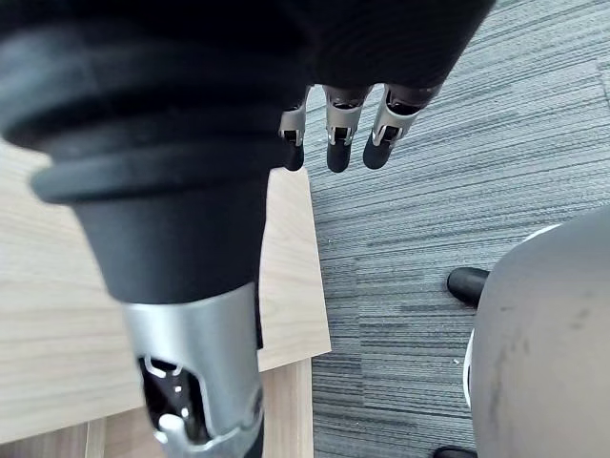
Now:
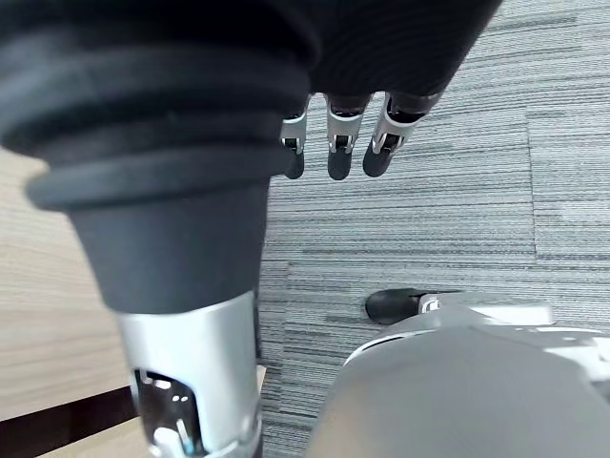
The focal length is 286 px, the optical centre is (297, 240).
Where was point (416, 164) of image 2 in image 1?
[479, 139]
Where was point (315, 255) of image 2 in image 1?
[380, 247]
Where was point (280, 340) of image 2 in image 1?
[356, 334]
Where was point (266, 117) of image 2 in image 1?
on the gripper
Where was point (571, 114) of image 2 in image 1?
out of view
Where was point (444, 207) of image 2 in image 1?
[519, 178]
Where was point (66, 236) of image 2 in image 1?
hidden
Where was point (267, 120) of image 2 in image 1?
on the gripper
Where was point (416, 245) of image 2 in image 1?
[491, 222]
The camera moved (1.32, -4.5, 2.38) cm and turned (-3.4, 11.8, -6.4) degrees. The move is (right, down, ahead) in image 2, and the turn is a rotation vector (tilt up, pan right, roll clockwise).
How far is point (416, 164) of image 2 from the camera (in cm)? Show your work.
Match in image 1: (479, 139)
Lens distortion: small
Corrected for the turn = (479, 139) rotated by (3.4, -11.8, 6.4) degrees = (417, 147)
Shift in y = 147 - 164 = -17 px
Pixels from centre = 147 - 240 = -93 px
Depth = (focal length * move down - pixels from centre * move ahead) / shift = (286 * (-4.5) - (-93) * 2.38) / (-17) = (-1287 - (-221.34)) / (-17) = -1065.66 / (-17) = 62.7 cm
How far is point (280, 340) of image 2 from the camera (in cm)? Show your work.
Match in image 1: (356, 334)
Lens distortion: small
Corrected for the turn = (356, 334) rotated by (3.4, -11.8, 6.4) degrees = (286, 317)
Shift in y = 317 - 340 = -23 px
Pixels from centre = 317 - 240 = 77 px
Depth = (focal length * move down - pixels from centre * move ahead) / shift = (286 * (-4.5) - 77 * 2.38) / (-23) = (-1287 - 183.26) / (-23) = -1470.26 / (-23) = 63.9 cm
